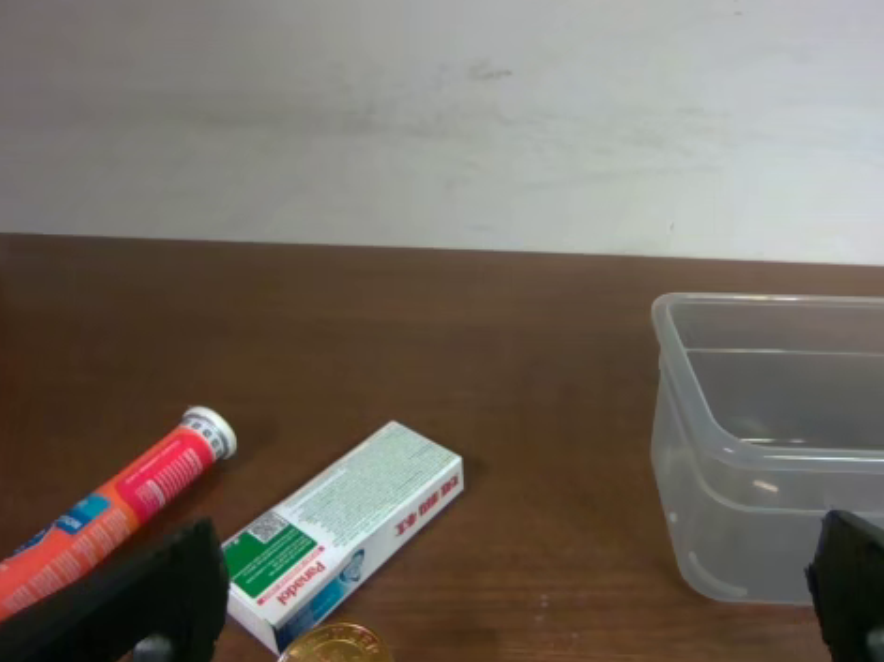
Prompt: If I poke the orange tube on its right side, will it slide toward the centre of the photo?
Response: No

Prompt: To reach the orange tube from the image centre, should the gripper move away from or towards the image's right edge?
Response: Away from

